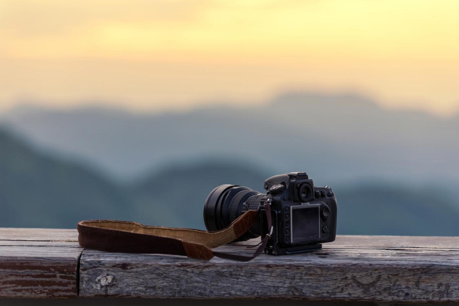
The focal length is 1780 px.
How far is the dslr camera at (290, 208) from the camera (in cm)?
285.2
